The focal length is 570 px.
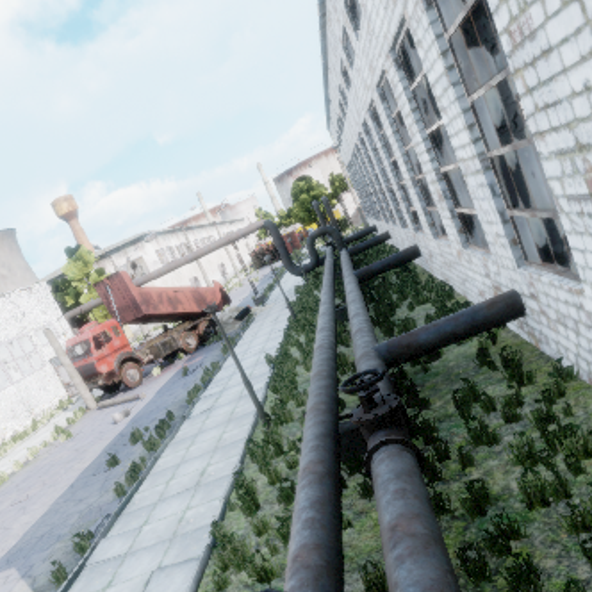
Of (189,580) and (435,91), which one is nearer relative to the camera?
(189,580)

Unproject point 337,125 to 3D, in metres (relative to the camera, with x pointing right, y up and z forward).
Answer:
(3.03, 12.56, 45.52)

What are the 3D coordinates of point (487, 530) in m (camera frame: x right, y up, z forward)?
(2.16, -2.67, 6.29)

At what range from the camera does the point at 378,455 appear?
6.87 metres

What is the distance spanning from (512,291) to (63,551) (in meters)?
10.8

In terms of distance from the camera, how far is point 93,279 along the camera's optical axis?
4610cm

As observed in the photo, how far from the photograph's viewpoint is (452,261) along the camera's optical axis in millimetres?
17795

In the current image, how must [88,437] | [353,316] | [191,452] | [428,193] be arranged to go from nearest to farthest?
[191,452]
[353,316]
[428,193]
[88,437]

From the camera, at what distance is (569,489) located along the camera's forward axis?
6.60m

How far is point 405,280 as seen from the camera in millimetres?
22564

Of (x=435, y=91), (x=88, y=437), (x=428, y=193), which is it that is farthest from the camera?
(x=88, y=437)

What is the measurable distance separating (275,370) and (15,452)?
15.6 metres

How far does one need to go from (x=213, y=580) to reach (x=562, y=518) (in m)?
4.60

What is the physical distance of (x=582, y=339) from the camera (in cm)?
880

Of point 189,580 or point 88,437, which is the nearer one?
point 189,580

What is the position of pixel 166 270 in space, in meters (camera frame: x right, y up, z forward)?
(-9.29, 1.62, 40.72)

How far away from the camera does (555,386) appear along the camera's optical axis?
9.68m

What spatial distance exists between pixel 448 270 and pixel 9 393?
25.5 m

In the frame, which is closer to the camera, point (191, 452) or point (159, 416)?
point (191, 452)

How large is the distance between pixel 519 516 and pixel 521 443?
5.88 ft

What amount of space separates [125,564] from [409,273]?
60.6 ft

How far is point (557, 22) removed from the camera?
19.8ft

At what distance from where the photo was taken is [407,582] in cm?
441
